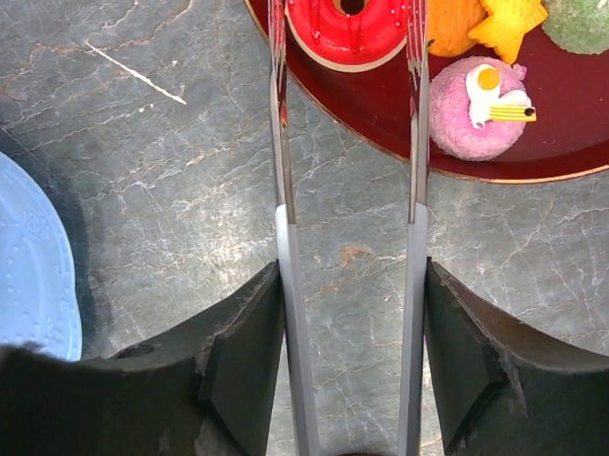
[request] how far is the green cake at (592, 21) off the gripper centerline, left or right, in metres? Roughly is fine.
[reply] Maybe 0.11 m to the right.
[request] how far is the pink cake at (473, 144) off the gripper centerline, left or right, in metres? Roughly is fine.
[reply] Maybe 0.06 m to the right.
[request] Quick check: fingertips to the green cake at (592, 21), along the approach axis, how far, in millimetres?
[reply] I'd say 124 mm.
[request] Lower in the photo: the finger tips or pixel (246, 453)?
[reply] Pixel (246, 453) is lower in the photo.
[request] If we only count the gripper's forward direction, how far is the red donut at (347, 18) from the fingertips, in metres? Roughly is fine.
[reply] I'd say 0.13 m.
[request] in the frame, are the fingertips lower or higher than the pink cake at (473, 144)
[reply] In the frame, the fingertips appear lower than the pink cake at (473, 144).
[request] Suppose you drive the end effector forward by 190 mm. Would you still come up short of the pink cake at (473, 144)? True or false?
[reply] false
